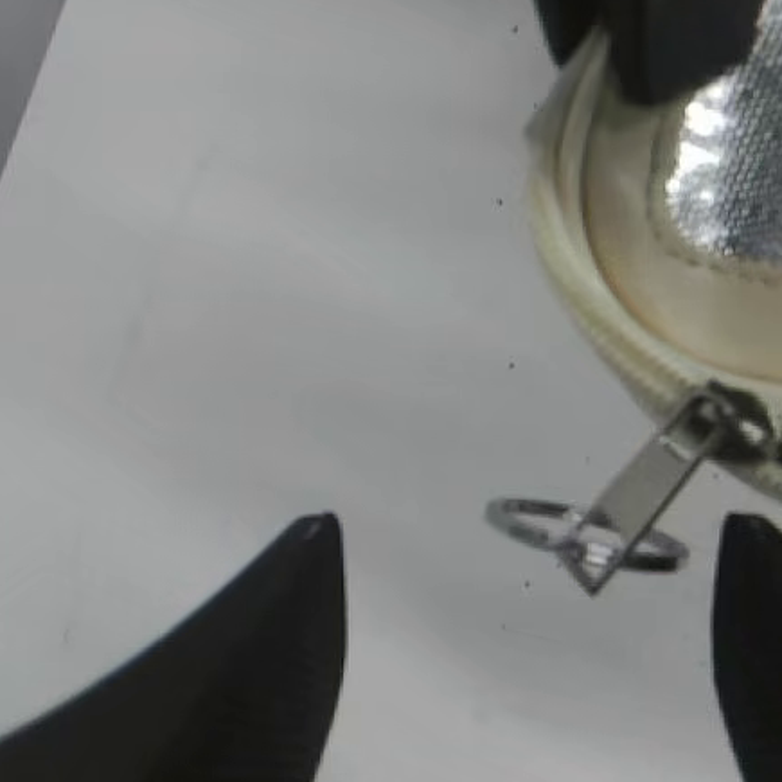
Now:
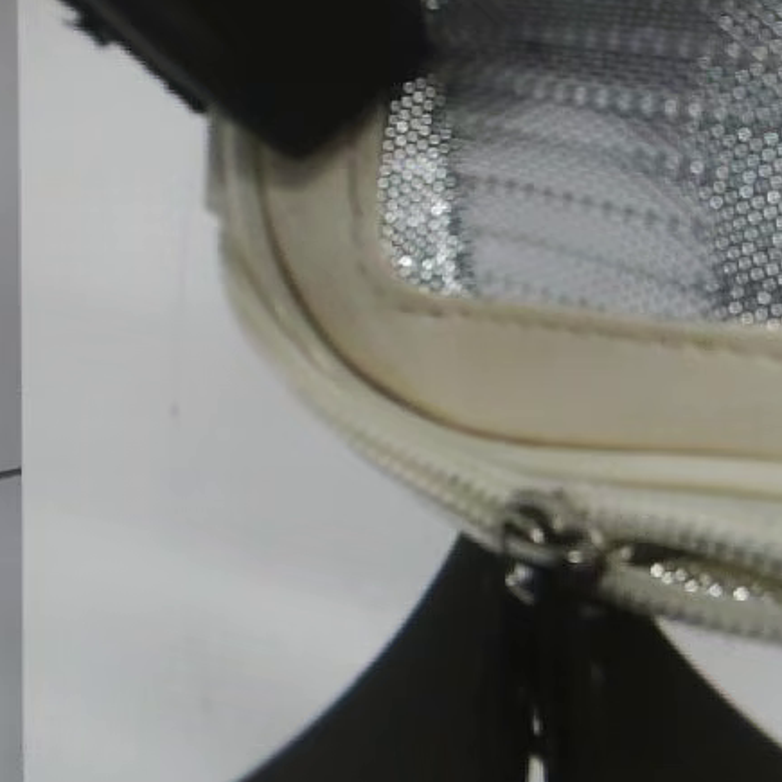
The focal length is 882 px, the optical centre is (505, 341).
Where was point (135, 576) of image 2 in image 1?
[34, 486]
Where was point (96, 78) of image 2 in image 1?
[163, 8]
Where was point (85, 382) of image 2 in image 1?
[47, 283]
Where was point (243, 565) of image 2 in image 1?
[160, 499]
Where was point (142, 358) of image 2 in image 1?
[120, 275]
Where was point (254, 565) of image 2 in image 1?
[172, 501]
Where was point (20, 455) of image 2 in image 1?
out of view
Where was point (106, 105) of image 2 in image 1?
[166, 35]
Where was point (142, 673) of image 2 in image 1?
[7, 587]
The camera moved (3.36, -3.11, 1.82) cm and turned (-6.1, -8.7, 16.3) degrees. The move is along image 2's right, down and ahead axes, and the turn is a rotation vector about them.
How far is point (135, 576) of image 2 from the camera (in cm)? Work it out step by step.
Match in image 1: (34, 486)
Lens distortion: small
Without the rotation = (34, 486) rotated by (6.1, 8.7, -16.3) degrees = (240, 484)
Parallax in x = 240 - 135 = 105 px
Pixels from centre = 240 - 505 = -265 px
Depth = (focal length * move right - pixels from centre * move ahead) / parallax = (882 * 3.36 - (-265) * 1.82) / 105 = (2963.52 - (-482.3)) / 105 = 3445.82 / 105 = 32.8 cm
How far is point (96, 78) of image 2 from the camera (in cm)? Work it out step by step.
Match in image 1: (163, 8)
Lens distortion: small
Without the rotation = (163, 8) rotated by (6.1, 8.7, -16.3) degrees = (208, 10)
Parallax in x = 208 - 96 = 112 px
Pixels from centre = 208 - 505 = -297 px
Depth = (focal length * move right - pixels from centre * move ahead) / parallax = (882 * 3.36 - (-297) * 1.82) / 112 = (2963.52 - (-540.54)) / 112 = 3504.06 / 112 = 31.3 cm
